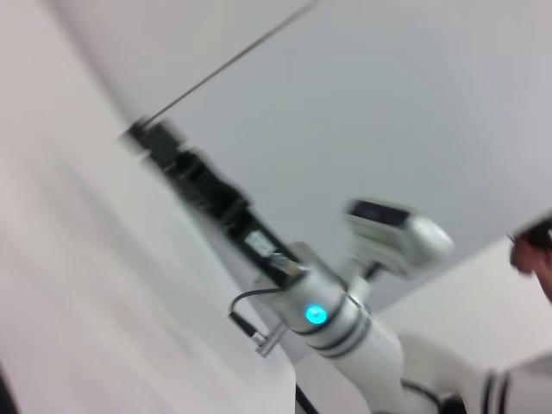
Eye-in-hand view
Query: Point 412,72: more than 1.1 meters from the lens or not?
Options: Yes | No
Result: No
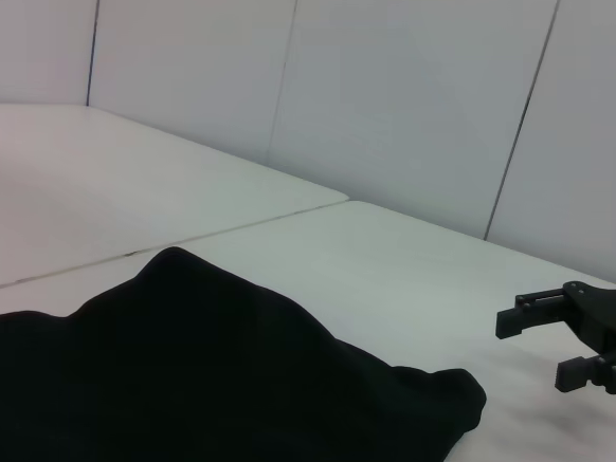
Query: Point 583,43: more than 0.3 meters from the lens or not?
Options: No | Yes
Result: Yes
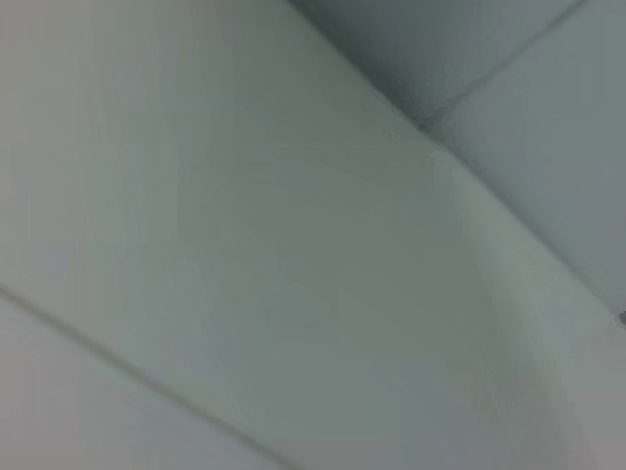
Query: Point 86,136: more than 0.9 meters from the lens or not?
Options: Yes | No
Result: No
